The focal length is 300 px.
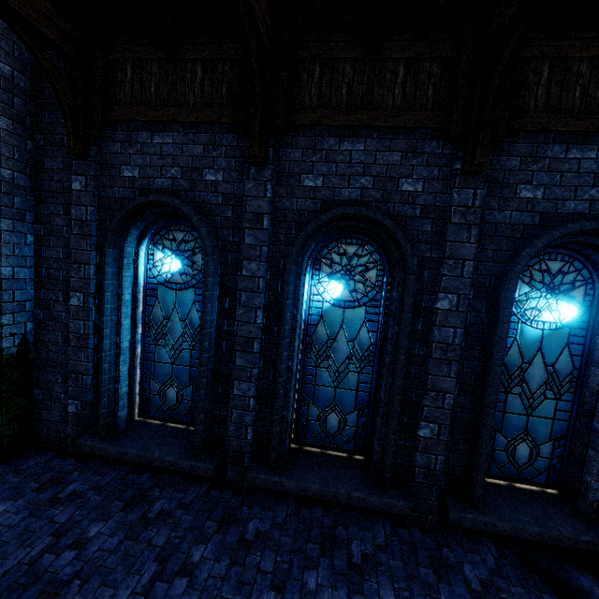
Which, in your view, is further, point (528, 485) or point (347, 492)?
point (528, 485)

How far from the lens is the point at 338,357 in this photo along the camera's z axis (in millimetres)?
5055

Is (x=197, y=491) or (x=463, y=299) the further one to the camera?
(x=197, y=491)

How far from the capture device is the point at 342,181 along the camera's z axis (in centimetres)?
443

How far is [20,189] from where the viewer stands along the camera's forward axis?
4965 mm

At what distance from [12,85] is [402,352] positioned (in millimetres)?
7258

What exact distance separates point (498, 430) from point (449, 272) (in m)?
2.72

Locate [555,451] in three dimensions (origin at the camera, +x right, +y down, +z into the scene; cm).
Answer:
(400, 238, 468)

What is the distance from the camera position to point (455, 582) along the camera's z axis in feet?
12.6

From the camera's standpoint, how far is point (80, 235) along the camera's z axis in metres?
5.05

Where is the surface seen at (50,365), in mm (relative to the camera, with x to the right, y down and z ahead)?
(-4535, 1200, 5445)

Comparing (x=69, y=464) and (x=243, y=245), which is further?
(x=69, y=464)

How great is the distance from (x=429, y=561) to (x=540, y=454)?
240 cm

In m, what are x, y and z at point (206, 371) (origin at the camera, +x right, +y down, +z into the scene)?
(-1.49, 1.14, 4.78)

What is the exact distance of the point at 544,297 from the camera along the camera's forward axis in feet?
14.8

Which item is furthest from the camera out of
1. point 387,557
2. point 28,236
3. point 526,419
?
point 28,236

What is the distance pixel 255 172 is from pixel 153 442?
4.77m

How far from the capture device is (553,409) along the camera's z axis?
463 centimetres

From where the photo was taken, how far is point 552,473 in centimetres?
471

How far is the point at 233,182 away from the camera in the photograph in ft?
15.3

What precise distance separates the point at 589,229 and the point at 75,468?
8.60 m

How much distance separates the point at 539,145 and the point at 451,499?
513 centimetres

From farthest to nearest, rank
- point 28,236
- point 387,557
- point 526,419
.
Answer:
point 28,236
point 526,419
point 387,557
